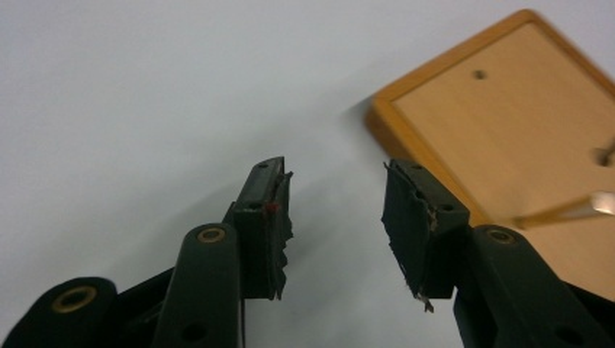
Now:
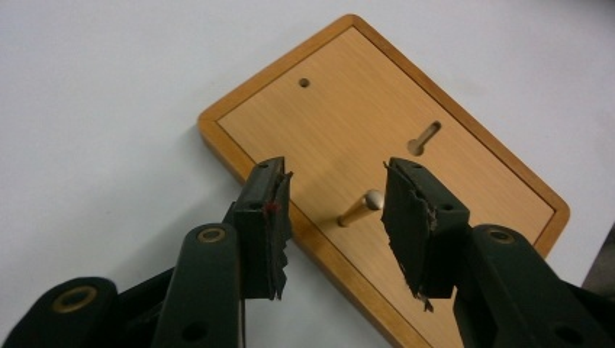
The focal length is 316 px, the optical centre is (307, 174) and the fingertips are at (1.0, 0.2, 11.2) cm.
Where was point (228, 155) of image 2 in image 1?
[404, 137]
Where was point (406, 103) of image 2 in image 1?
[590, 108]
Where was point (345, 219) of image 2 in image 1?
[526, 222]
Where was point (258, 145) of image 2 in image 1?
[433, 131]
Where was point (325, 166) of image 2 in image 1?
[503, 162]
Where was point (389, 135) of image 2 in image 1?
[571, 140]
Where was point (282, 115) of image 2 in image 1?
[456, 104]
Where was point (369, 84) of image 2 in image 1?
[548, 84]
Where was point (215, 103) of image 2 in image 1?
[390, 84]
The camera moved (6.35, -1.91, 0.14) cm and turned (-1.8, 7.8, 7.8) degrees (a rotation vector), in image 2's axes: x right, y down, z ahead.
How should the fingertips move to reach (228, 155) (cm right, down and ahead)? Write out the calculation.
Match in image 1: (404, 137)
Lens distortion: small
Corrected for the turn = (404, 137) rotated by (1.8, -7.8, -7.8) degrees = (353, 119)
Disparity in x = 353 - 228 = 125 px
Pixels from centre = 353 - 307 = 46 px
Depth = (focal length · move right - pixels from centre · move ahead) / disparity = (316 · 6.35 - 46 · 0.14) / 125 = (2006.6 - 6.44) / 125 = 2000.16 / 125 = 16.0 cm
Right of the camera = (x - centre x) · depth / focal length = (228 - 307) · 16.0 / 316 = -4.0 cm
Down from the camera = (y - centre y) · depth / focal length = (155 - 174) · 16.0 / 316 = -1.0 cm
From the fingertips = (right, down, depth) - fingertips = (-4.0, -1.0, 16.0) - (1.0, 0.2, 11.2) = (-5.0, -1.2, 4.8) cm
Is that point where the fingertips would close? no
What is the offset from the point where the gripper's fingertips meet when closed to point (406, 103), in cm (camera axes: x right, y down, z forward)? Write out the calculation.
Match in image 1: (590, 108)
Lens distortion: small
Corrected for the turn = (590, 108) rotated by (1.8, -7.8, -7.8) degrees = (512, 73)
Disparity in x = 512 - 406 = 106 px
Pixels from centre = 512 - 307 = 205 px
Depth = (focal length · move right - pixels from centre · move ahead) / disparity = (316 · 6.35 - 205 · 0.14) / 106 = (2006.6 - 28.7) / 106 = 1977.9 / 106 = 18.7 cm
Right of the camera = (x - centre x) · depth / focal length = (406 - 307) · 18.7 / 316 = 5.9 cm
Down from the camera = (y - centre y) · depth / focal length = (103 - 174) · 18.7 / 316 = -4.2 cm
From the fingertips = (right, down, depth) - fingertips = (5.9, -4.2, 18.7) - (1.0, 0.2, 11.2) = (4.9, -4.4, 7.5) cm
Is that point where the fingertips would close? no
